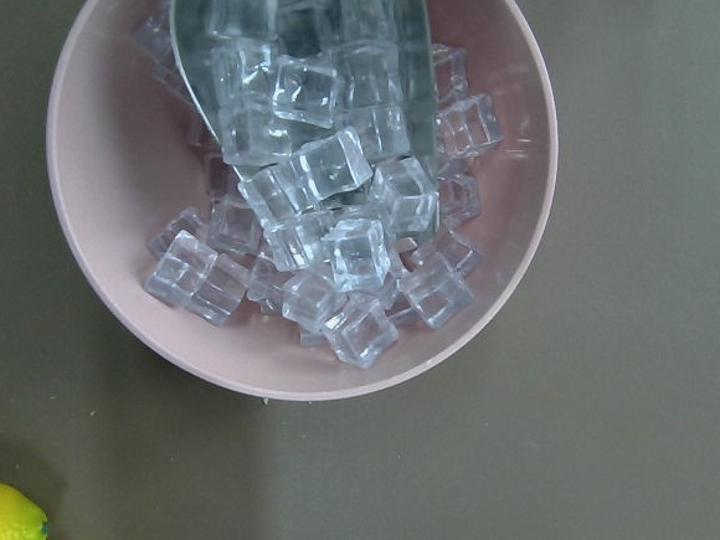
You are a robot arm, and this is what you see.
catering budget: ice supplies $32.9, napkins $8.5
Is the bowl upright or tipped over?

upright

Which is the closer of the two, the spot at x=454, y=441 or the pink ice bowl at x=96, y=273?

It's the pink ice bowl at x=96, y=273.

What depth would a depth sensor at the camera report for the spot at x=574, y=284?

Approximately 33.0 cm.

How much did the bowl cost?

The photo doesn't show what the bowl cost, so I can't tell.

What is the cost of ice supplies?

The ice supplies cost $32.9.

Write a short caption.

A scoop rests among clear ice cubes in a pink bowl on a gray surface.

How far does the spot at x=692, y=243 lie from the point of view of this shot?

Close to 32.9 cm.

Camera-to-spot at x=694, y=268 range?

Its depth is about 33.0 cm.

